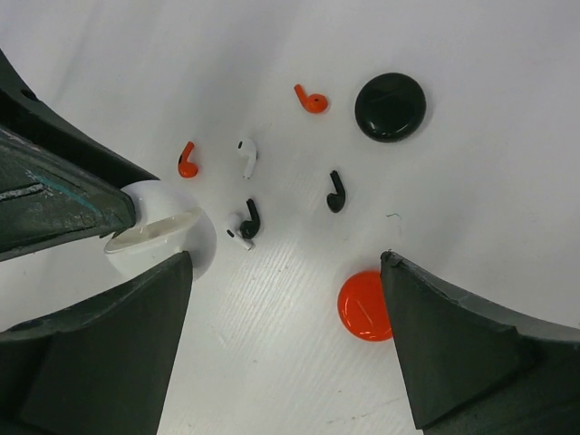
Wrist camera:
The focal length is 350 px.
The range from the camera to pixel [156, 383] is 0.109 metres.
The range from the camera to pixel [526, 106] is 0.234 metres.
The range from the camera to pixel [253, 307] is 0.287 metres.
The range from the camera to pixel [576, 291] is 0.221 metres.
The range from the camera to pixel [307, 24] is 0.285 metres.
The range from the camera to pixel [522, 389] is 0.061 metres.
